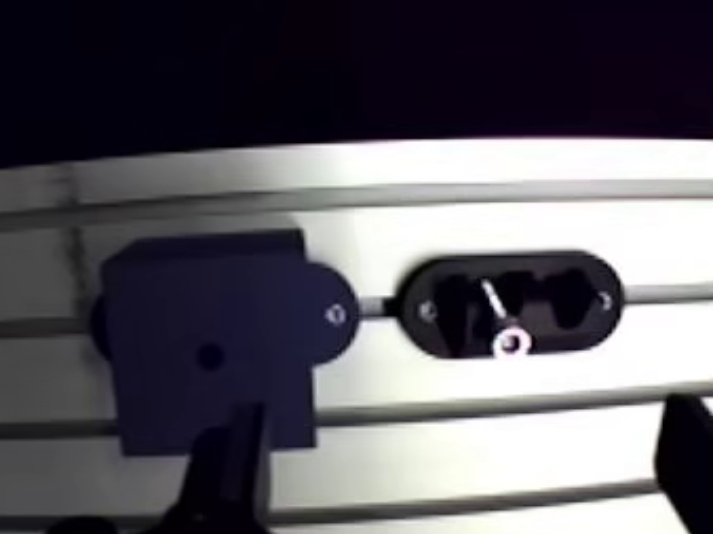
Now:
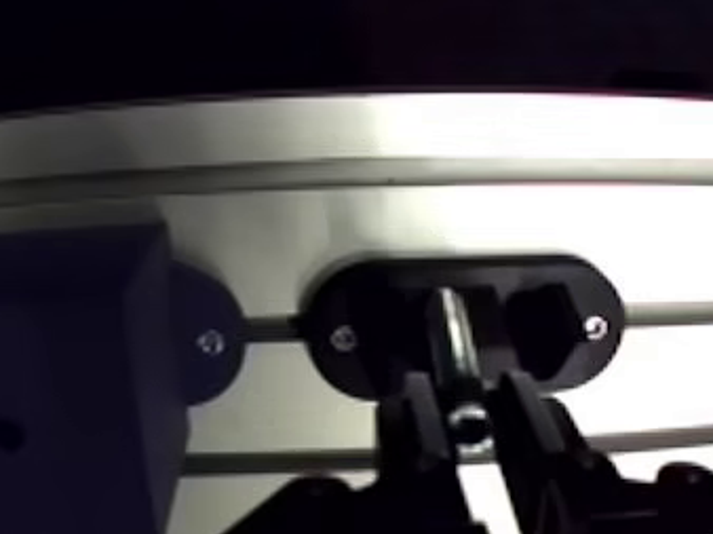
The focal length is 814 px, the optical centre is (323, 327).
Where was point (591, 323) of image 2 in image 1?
[601, 296]
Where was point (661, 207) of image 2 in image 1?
[645, 215]
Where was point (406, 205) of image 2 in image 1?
[468, 217]
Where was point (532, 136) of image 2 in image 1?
[553, 166]
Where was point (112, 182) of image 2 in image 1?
[259, 201]
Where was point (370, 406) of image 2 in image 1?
[446, 364]
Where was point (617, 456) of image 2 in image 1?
[627, 407]
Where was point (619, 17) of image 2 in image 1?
[604, 113]
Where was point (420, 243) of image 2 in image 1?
[479, 244]
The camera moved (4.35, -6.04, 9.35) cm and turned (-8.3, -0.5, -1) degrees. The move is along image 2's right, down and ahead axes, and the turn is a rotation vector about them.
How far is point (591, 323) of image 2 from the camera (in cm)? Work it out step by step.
In image 1: (601, 296)
Lens distortion: too large to triangulate
Depth ≈ 25.2 cm
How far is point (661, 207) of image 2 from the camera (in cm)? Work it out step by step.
In image 1: (645, 215)
Lens distortion: too large to triangulate
Depth ≈ 24.9 cm
